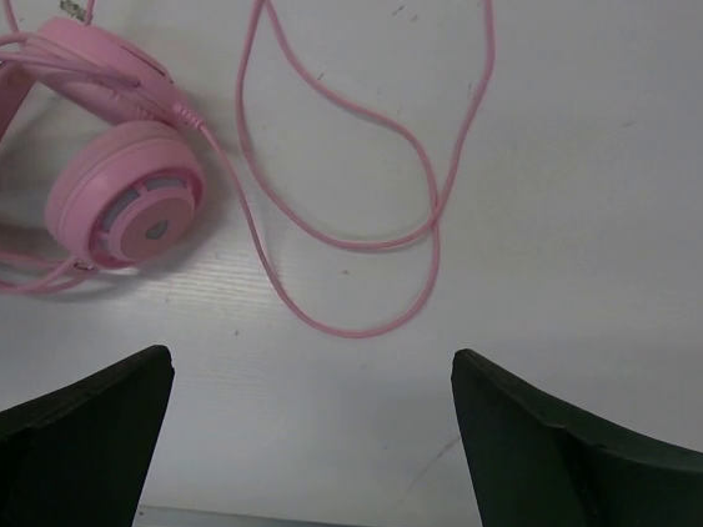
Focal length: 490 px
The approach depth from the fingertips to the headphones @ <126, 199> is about 15 cm.
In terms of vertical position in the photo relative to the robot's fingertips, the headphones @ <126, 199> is further up.
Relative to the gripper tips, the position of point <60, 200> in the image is higher.
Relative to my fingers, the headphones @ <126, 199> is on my left.
